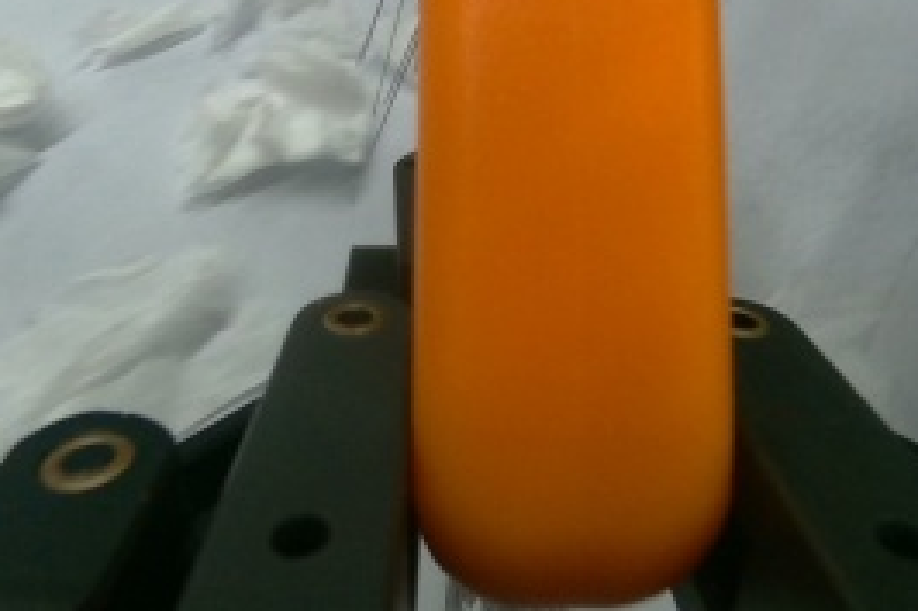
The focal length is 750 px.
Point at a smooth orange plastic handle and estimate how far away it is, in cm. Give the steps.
Pixel: (571, 357)
Opposite edges: (419, 234), (723, 234)
Size in pixels = 723 - 419 = 304 px
Physical size ≈ 2.7 cm
Distance = focal length · physical size / size in pixels = 750 · 2.7 / 304 = 6.7 cm
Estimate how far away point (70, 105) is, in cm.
22.0
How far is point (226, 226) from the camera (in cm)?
19.9
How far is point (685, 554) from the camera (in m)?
0.07
